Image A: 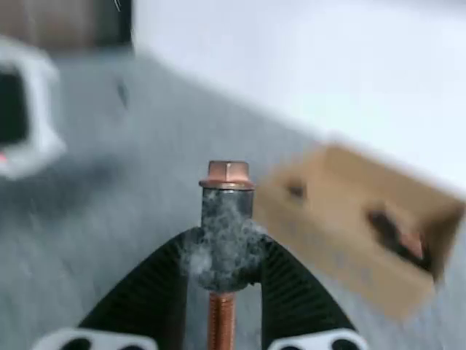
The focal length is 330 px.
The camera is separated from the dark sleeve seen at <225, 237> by 11.0 cm.
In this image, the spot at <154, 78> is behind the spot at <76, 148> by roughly 26.9 cm.
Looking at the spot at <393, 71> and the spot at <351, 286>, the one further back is the spot at <393, 71>.
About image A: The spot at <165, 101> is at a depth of 57.2 cm.
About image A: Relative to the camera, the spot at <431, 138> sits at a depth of 41.4 cm.
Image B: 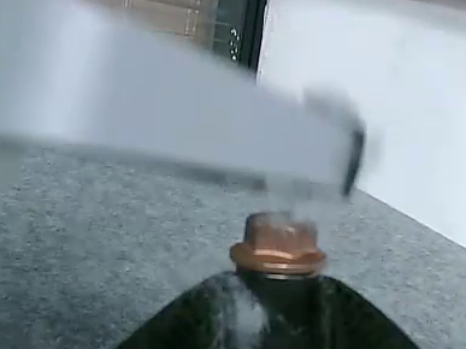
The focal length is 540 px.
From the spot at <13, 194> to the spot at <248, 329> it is 45.4 cm.
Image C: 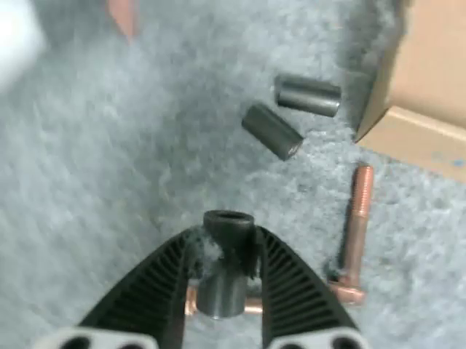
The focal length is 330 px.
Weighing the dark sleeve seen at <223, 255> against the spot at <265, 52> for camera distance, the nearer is the dark sleeve seen at <223, 255>.
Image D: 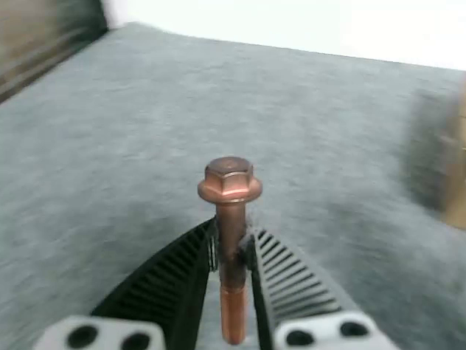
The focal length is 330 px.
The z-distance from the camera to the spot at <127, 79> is 44.5 cm.
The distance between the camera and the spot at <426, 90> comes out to 37.9 cm.
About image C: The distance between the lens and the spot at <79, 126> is 20.7 cm.
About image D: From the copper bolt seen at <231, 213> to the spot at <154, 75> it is 38.2 cm.
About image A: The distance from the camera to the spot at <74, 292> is 23.4 cm.
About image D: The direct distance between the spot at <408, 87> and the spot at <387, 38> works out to 7.5 cm.
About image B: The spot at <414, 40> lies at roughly 56.1 cm from the camera.
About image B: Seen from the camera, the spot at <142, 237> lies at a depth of 47.1 cm.
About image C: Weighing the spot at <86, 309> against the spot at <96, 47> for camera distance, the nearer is the spot at <86, 309>.
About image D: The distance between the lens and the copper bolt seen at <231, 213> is 10.9 cm.
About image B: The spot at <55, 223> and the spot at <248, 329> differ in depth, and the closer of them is the spot at <248, 329>.
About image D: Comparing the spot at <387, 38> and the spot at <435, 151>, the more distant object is the spot at <387, 38>.
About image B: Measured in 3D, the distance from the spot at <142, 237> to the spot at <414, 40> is 34.4 cm.
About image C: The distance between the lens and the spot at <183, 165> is 19.8 cm.
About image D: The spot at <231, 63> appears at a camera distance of 45.3 cm.
